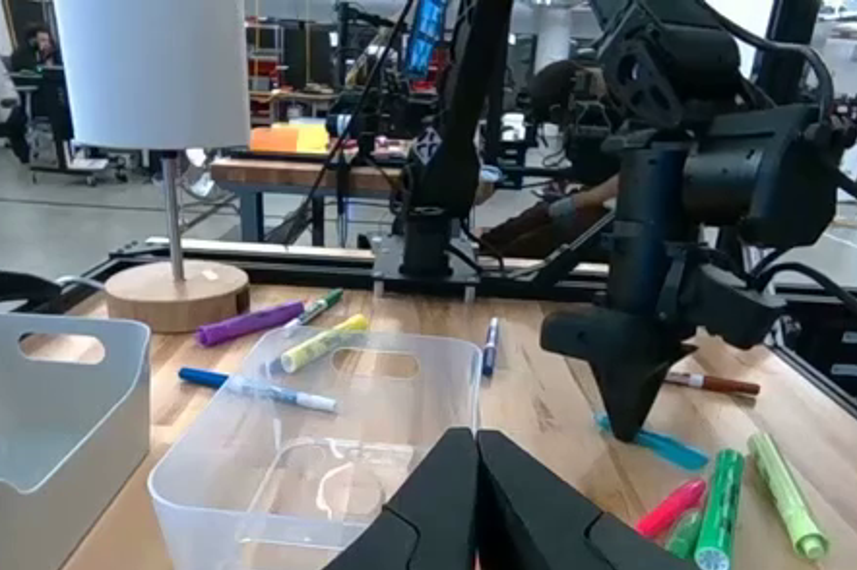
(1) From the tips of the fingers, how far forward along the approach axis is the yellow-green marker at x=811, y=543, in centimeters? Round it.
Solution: About 19 cm along the axis.
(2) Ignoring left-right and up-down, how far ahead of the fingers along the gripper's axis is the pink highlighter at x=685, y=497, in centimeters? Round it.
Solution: 24 cm ahead.
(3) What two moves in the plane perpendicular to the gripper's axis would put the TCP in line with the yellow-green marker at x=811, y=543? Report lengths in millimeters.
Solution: Go 203 mm to the right and 160 mm down.
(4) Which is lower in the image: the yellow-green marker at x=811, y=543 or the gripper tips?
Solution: The yellow-green marker at x=811, y=543 is lower in the image.
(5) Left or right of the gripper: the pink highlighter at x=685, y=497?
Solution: The pink highlighter at x=685, y=497? right.
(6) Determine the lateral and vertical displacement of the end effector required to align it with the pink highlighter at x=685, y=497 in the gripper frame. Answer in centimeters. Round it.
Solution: Aligning the claw with the pink highlighter at x=685, y=497 in the end effector's frame takes 15 cm to the right and 16 cm down.
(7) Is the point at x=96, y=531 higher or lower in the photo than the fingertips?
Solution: In the photo, the point at x=96, y=531 appears lower than the fingertips.
